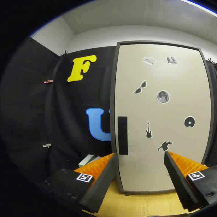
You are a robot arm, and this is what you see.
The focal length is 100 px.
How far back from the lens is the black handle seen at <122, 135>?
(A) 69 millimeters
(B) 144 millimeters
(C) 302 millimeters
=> C
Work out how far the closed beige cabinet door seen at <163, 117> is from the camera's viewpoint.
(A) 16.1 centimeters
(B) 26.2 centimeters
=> B
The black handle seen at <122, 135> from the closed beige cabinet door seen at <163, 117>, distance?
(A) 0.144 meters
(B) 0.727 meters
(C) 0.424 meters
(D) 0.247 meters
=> A
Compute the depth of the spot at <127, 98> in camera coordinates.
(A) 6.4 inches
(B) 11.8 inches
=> B
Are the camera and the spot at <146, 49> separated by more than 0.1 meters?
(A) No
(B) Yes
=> B
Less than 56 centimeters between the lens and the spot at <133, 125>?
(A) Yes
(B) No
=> A
